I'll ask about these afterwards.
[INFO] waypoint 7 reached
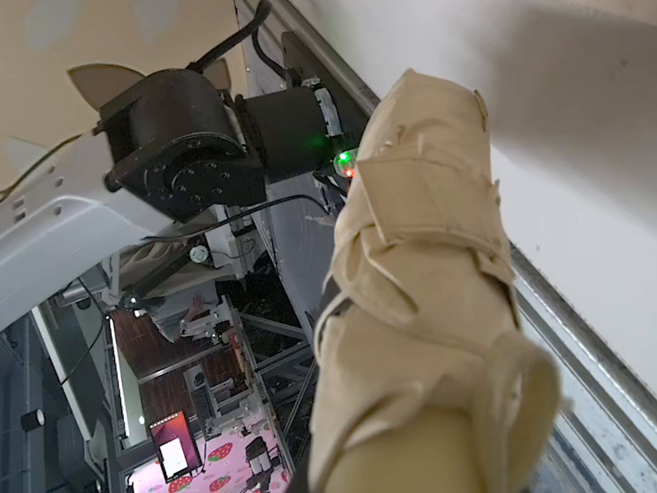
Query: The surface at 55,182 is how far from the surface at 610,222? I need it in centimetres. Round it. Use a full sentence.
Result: distance from the surface at 610,222 to the surface at 55,182 is roughly 33 cm
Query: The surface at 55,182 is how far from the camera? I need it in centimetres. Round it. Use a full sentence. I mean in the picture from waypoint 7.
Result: The camera is separated from the surface at 55,182 by 34 cm.
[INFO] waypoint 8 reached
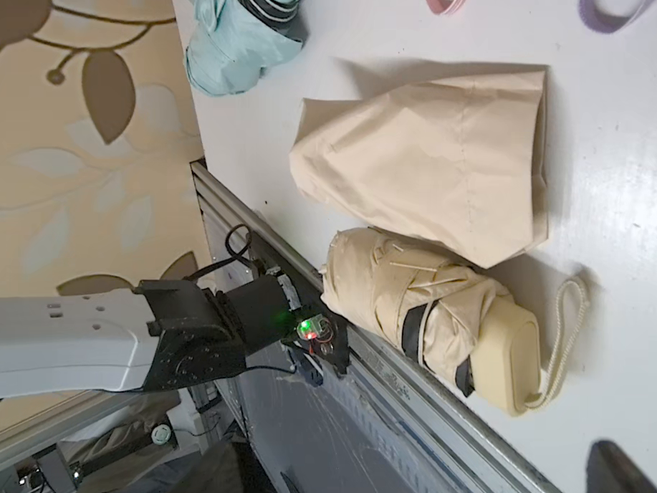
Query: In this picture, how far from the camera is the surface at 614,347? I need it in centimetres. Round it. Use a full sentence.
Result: Judging by eye, the surface at 614,347 is 19 cm from the camera.
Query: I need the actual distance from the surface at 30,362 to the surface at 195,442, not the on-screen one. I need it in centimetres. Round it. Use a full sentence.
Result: The distance from the surface at 30,362 to the surface at 195,442 is 95 cm.
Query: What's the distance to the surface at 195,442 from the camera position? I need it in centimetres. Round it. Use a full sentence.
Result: Measured from the camera, the surface at 195,442 is 125 cm away.
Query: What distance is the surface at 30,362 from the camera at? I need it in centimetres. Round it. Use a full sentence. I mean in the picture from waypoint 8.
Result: Judging by eye, the surface at 30,362 is 37 cm from the camera.
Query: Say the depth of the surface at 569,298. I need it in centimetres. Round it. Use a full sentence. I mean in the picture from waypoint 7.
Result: The surface at 569,298 appears at a camera distance of 19 cm.
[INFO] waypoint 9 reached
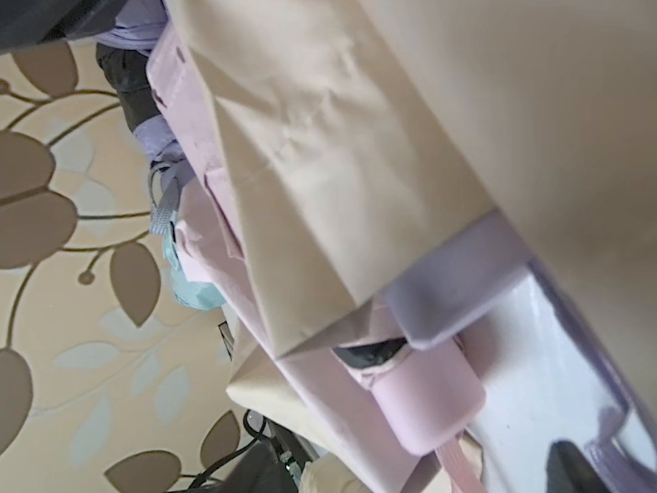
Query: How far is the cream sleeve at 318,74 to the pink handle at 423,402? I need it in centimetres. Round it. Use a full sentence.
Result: Taking depth into account, the cream sleeve at 318,74 and the pink handle at 423,402 are 9 cm apart.
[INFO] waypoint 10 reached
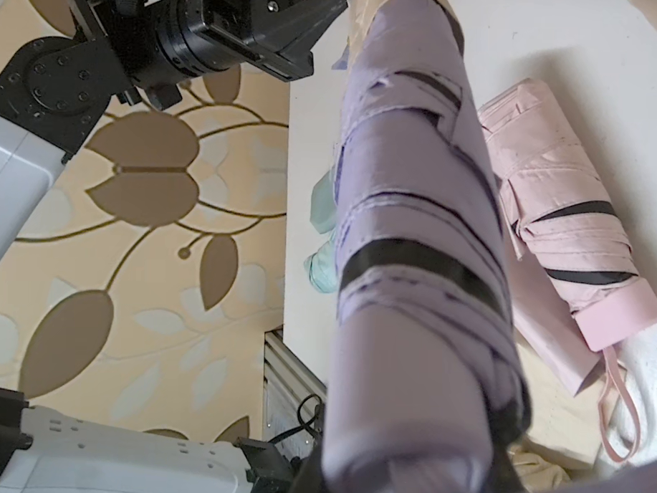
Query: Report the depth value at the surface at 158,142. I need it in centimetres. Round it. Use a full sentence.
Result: The z-distance from the camera to the surface at 158,142 is 74 cm.
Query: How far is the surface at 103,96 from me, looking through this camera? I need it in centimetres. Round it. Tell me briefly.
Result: The depth of the surface at 103,96 is 38 cm.
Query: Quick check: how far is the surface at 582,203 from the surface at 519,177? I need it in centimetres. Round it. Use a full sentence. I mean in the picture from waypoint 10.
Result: The segment joining the surface at 582,203 and the surface at 519,177 has a length of 4 cm.
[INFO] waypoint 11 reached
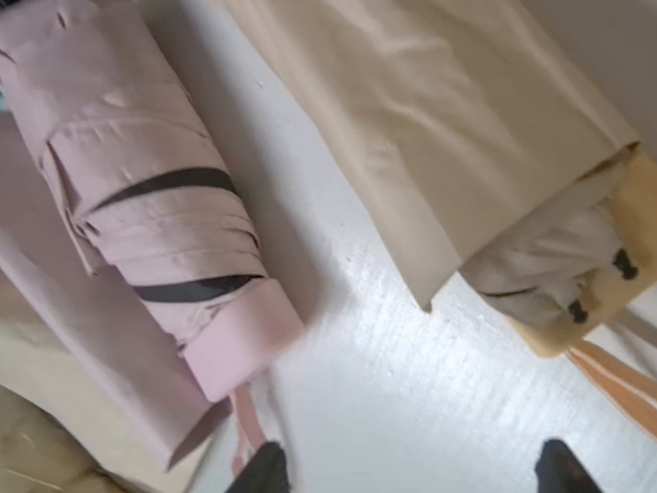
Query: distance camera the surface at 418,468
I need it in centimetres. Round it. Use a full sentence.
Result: Seen from the camera, the surface at 418,468 lies at a depth of 18 cm.
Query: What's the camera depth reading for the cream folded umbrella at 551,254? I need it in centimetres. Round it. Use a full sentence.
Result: The distance between the camera and the cream folded umbrella at 551,254 comes out to 10 cm.
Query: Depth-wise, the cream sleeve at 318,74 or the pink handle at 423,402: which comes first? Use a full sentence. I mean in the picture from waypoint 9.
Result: Comparing how far the cream sleeve at 318,74 and the pink handle at 423,402 are from the camera, the nearer is the cream sleeve.
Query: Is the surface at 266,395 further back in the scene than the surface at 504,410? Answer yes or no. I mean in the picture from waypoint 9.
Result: yes
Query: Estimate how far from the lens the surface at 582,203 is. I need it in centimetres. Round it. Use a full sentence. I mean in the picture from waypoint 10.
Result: The z-distance from the camera to the surface at 582,203 is 26 cm.
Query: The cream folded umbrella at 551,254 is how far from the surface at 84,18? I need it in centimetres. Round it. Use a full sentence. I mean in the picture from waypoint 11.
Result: The segment joining the surface at 84,18 and the cream folded umbrella at 551,254 has a length of 18 cm.
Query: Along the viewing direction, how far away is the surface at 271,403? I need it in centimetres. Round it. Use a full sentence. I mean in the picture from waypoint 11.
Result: The distance between the lens and the surface at 271,403 is 21 cm.
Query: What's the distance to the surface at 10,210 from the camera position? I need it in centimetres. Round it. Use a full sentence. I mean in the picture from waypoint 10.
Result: The distance from the camera to the surface at 10,210 is 37 cm.
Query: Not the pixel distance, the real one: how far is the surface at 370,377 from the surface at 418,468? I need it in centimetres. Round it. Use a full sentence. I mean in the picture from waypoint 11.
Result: The distance from the surface at 370,377 to the surface at 418,468 is 3 cm.
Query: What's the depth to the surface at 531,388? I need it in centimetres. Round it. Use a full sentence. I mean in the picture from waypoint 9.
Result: The range from the camera to the surface at 531,388 is 13 cm.
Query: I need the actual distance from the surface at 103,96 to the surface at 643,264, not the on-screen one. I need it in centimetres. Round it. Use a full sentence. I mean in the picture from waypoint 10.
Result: The surface at 103,96 and the surface at 643,264 are 39 cm apart.
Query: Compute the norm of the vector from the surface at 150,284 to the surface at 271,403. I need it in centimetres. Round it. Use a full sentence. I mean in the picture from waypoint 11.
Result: The real-world distance between the surface at 150,284 and the surface at 271,403 is approximately 7 cm.
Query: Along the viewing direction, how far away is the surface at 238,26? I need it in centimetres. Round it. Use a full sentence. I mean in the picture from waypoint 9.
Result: The z-distance from the camera to the surface at 238,26 is 11 cm.
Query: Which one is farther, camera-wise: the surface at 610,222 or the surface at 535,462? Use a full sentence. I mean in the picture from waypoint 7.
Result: Between the surface at 610,222 and the surface at 535,462, the more distant from the lens is the surface at 610,222.
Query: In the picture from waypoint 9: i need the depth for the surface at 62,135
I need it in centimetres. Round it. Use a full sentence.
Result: Looking through the camera, the surface at 62,135 is about 66 cm away.
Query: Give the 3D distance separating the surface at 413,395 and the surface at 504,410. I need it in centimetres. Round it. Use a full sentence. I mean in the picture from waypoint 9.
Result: The straight-line distance between the surface at 413,395 and the surface at 504,410 is 3 cm.
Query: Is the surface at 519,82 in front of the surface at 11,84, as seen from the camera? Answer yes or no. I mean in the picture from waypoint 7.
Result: yes
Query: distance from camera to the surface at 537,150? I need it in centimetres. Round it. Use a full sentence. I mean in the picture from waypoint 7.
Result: Relative to the camera, the surface at 537,150 sits at a depth of 17 cm.
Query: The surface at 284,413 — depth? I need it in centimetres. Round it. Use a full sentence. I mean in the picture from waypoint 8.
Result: The range from the camera to the surface at 284,413 is 71 cm.
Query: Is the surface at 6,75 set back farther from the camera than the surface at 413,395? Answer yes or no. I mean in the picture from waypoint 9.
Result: yes
